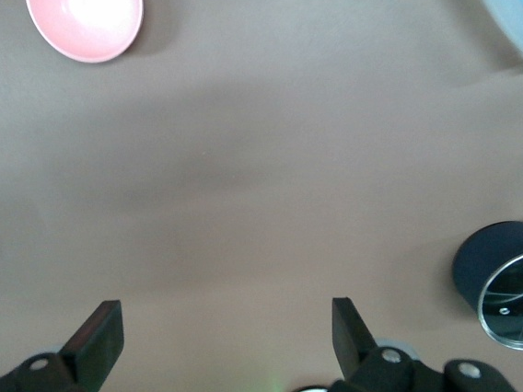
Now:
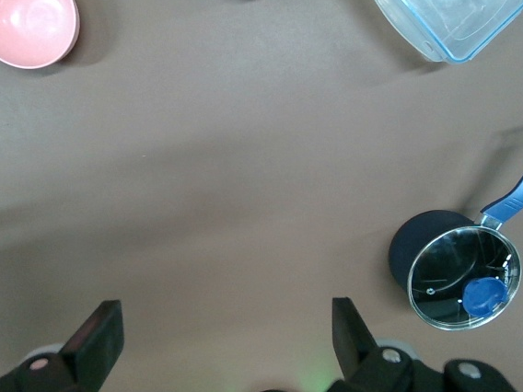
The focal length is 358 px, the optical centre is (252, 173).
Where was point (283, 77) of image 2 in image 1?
[359, 74]
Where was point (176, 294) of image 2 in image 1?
[229, 290]
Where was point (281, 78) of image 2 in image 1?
[357, 75]
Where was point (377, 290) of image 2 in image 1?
[436, 297]
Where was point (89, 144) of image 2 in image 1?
[148, 139]
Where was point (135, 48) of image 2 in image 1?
[200, 37]
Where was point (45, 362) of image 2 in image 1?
on the gripper
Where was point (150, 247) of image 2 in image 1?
[206, 244]
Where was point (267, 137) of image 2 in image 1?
[336, 138]
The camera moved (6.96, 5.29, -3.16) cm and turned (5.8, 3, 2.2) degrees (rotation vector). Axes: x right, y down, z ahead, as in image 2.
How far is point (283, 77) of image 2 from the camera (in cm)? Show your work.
In image 1: (359, 74)
Lens distortion: small
Without the rotation = (359, 74) rotated by (-5.8, -3, -2.2) degrees = (334, 110)
Shift in x = 334 - 283 = 51 px
Pixels from centre = 334 - 252 = 82 px
Depth = (focal length × move right - pixels from centre × move ahead) / shift = (358 × 6.96 - 82 × (-3.16)) / 51 = (2491.68 - (-259.12)) / 51 = 2750.8 / 51 = 53.9 cm
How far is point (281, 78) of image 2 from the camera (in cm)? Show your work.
In image 1: (357, 75)
Lens distortion: small
Without the rotation = (357, 75) rotated by (-5.8, -3, -2.2) degrees = (332, 111)
Shift in x = 332 - 281 = 51 px
Pixels from centre = 332 - 252 = 80 px
Depth = (focal length × move right - pixels from centre × move ahead) / shift = (358 × 6.96 - 80 × (-3.16)) / 51 = (2491.68 - (-252.8)) / 51 = 2744.48 / 51 = 53.8 cm
